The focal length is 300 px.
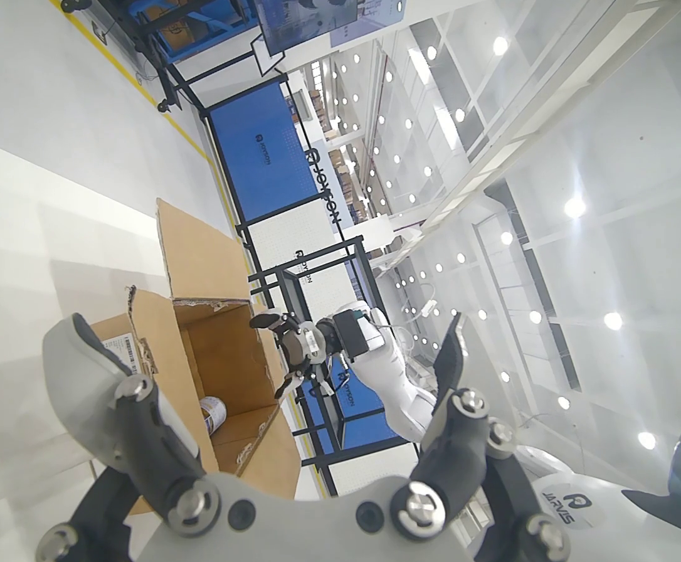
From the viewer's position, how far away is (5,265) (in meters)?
0.28

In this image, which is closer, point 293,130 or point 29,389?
point 29,389

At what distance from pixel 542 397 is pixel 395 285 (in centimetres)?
316.4

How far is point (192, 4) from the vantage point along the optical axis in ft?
7.13

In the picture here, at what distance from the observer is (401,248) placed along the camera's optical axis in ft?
19.96

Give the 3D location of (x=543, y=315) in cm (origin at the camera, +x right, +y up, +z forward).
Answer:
(313.9, -53.2, 486.5)

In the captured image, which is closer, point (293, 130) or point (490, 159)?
point (293, 130)

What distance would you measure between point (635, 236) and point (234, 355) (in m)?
4.84

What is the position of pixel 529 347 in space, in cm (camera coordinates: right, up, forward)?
(314.9, -111.4, 518.3)

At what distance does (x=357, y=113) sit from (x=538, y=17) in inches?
110.62

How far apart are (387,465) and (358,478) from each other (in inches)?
13.93

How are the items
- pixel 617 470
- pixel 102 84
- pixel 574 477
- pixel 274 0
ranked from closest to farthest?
pixel 574 477
pixel 102 84
pixel 274 0
pixel 617 470

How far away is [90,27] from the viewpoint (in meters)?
1.75

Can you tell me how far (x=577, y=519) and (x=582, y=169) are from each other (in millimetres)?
4919

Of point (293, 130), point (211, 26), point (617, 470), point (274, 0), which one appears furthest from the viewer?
point (617, 470)

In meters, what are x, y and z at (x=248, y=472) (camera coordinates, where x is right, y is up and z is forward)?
(-0.119, -0.252, 0.363)

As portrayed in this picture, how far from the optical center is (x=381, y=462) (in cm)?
322.7

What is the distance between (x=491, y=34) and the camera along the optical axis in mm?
3954

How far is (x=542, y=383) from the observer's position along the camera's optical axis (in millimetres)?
5097

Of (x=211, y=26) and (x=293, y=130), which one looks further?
(x=293, y=130)

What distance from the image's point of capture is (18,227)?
31.1 cm

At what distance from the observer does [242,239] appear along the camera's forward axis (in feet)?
11.24

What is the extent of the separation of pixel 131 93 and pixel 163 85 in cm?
52.5
